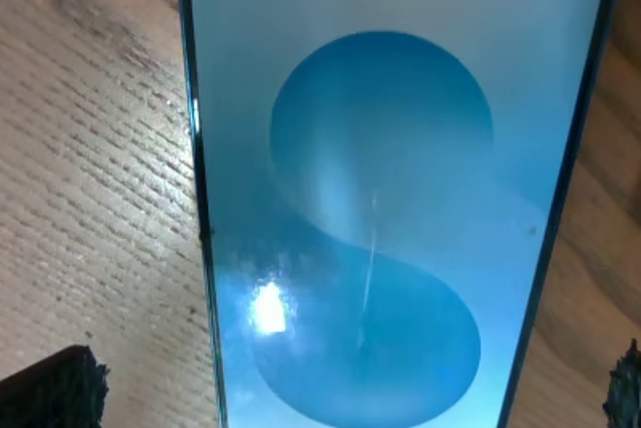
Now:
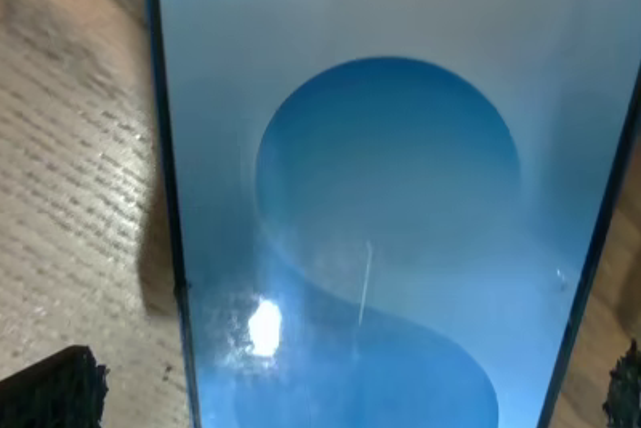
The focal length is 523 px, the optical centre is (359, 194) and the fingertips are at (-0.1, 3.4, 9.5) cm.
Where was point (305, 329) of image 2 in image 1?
[315, 273]
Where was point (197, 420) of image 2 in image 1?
[219, 360]
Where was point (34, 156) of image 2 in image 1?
[79, 121]
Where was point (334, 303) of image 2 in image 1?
[341, 248]
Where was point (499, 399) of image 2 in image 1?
[480, 333]
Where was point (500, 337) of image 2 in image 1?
[480, 277]
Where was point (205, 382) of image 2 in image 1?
[226, 325]
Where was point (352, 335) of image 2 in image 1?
[356, 278]
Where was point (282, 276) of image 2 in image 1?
[295, 223]
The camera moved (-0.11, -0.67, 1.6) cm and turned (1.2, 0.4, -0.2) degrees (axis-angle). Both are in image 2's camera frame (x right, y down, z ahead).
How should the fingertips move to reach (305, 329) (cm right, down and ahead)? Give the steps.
In image 1: (315, 273)
Lens distortion: small
Without the rotation = (315, 273) rotated by (-1.2, -0.4, 0.2) degrees = (311, 284)
Disparity in y = 284 - 329 = -45 px
Pixels from centre = 284 - 194 = 90 px
Depth = (focal length × move down - pixels from centre × move ahead) / disparity = (523 × (-0.67) - 90 × 1.6) / (-45) = (-350.41 - 144) / (-45) = -494.41 / (-45) = 11.0 cm
Right of the camera = (x - centre x) × depth / focal length = (305 - 359) × 11.0 / 523 = -1.1 cm
Down from the camera = (y - centre y) × depth / focal length = (329 - 194) × 11.0 / 523 = 2.8 cm
Offset = (right, down, depth) - fingertips = (-1.1, 2.8, 11.0) - (-0.1, 3.4, 9.5) = (-1.0, -0.6, 1.5) cm
If I closed now, would that point be between the fingertips? no
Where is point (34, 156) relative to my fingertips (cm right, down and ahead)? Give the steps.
In image 1: (79, 121)
Lens distortion: small
Without the rotation = (79, 121) rotated by (-1.2, -0.4, 0.2) degrees = (75, 131)
Disparity in x = 75 - 34 = 41 px
Pixels from centre = 75 - 359 = -284 px
Depth = (focal length × move right - pixels from centre × move ahead) / disparity = (523 × (-0.11) - (-284) × 1.6) / 41 = (-57.53 - (-454.4)) / 41 = 396.87 / 41 = 9.7 cm
Right of the camera = (x - centre x) × depth / focal length = (34 - 359) × 9.7 / 523 = -6.0 cm
Down from the camera = (y - centre y) × depth / focal length = (156 - 194) × 9.7 / 523 = -0.7 cm
Offset = (right, down, depth) - fingertips = (-6.0, -0.7, 9.7) - (-0.1, 3.4, 9.5) = (-5.9, -4.1, 0.2) cm
If I closed now, would that point be between the fingertips? no
